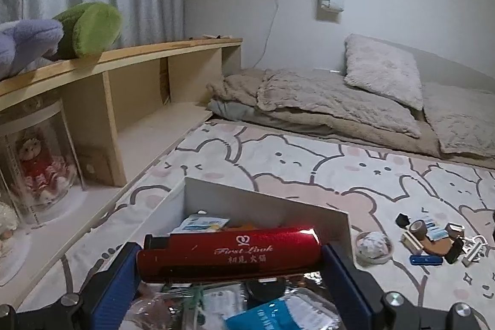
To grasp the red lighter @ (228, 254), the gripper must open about 2.1 centimeters.
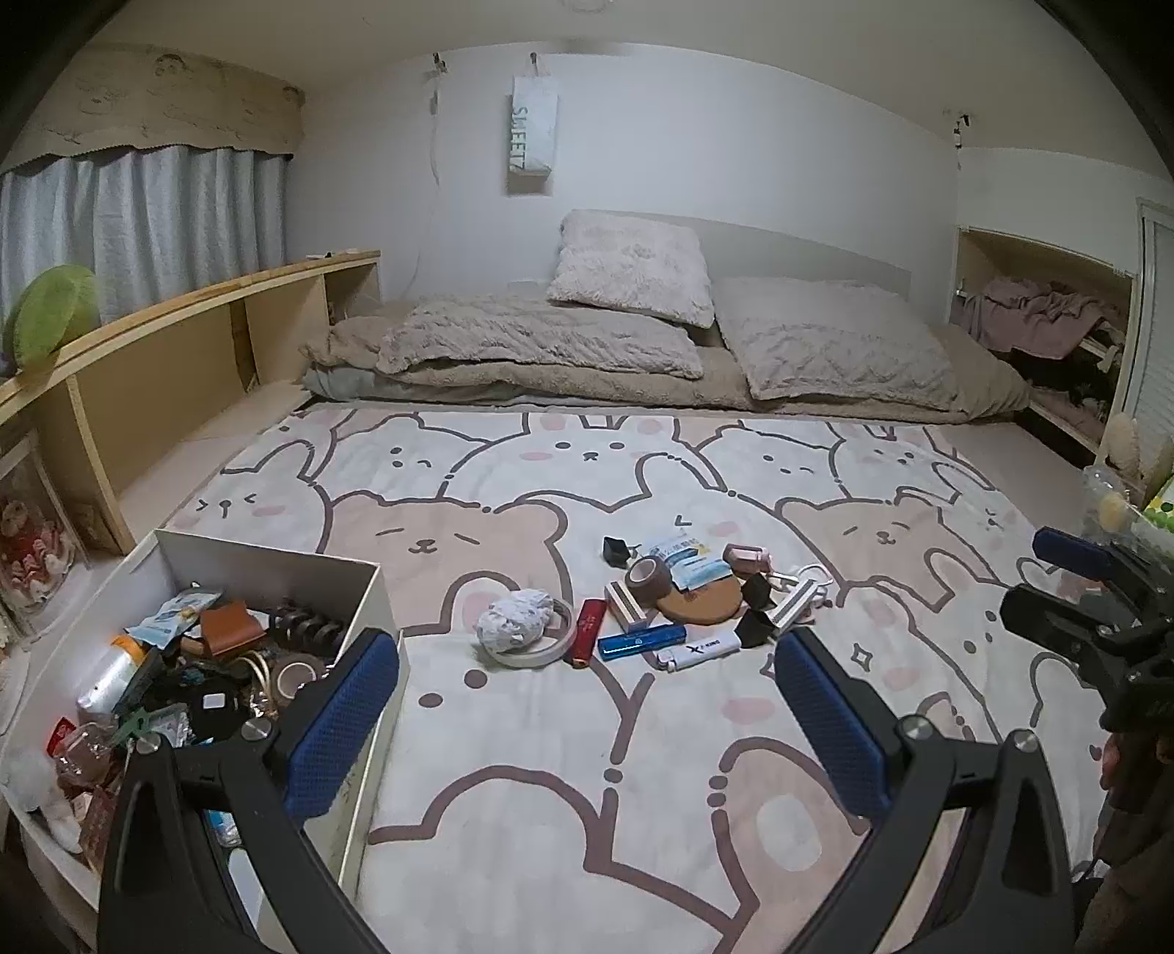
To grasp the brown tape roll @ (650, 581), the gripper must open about 4.4 centimeters.
